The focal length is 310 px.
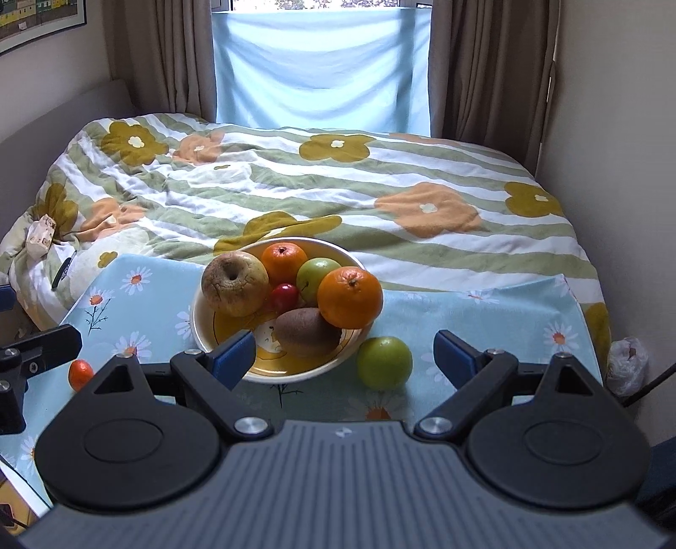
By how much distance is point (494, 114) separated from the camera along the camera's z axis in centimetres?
119.6

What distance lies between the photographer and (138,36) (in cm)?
106.3

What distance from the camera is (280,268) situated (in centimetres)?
34.9

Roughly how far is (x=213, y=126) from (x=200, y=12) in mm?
627

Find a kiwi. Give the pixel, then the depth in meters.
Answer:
(307,332), 0.291 meters

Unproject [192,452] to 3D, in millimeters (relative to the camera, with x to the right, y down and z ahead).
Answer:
(-28, 36, 45)

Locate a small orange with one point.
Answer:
(80, 374)

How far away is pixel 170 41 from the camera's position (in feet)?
3.62

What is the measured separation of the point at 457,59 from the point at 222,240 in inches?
48.11

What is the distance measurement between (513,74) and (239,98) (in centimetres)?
137.8

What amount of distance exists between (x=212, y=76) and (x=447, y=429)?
5.856 ft

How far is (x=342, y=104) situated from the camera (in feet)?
4.76

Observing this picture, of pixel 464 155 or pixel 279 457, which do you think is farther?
pixel 464 155

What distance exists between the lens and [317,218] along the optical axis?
2.675ft

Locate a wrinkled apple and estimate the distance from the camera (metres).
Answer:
(234,284), 0.303 metres

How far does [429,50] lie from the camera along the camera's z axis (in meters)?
1.12

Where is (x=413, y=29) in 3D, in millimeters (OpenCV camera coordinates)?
(336, -1077, 1157)

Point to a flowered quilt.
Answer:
[338, 190]

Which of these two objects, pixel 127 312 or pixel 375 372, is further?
pixel 127 312

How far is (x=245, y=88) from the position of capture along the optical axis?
1444mm

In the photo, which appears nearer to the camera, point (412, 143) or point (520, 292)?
point (520, 292)

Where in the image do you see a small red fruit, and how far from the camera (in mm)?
[284, 296], 331 mm

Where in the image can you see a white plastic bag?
(627, 363)
